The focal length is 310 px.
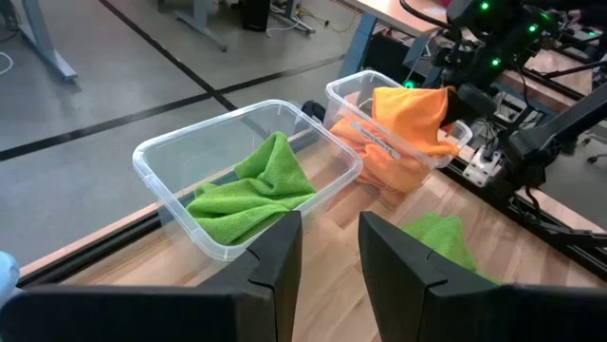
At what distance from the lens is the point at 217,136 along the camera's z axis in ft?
1.441

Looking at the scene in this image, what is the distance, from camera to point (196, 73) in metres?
2.361

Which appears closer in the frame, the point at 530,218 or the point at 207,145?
the point at 207,145

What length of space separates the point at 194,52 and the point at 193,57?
98mm

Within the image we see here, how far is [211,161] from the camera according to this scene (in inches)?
18.11

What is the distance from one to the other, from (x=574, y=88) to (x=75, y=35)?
321.2cm

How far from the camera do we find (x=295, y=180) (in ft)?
1.368

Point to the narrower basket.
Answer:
(346, 90)

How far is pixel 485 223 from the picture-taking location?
636 mm

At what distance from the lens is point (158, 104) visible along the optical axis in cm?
198.3

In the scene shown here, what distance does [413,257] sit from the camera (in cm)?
7.0

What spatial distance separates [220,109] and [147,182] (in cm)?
188.5

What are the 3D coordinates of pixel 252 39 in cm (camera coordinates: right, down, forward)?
(-52.2, -132.9, 303.4)

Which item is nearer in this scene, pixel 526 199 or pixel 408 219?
pixel 408 219

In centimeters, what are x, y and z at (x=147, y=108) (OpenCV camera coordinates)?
(-99.9, -41.0, 193.2)

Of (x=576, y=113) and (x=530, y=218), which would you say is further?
(x=530, y=218)

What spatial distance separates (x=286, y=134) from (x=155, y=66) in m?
2.211

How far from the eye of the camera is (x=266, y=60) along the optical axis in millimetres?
2786
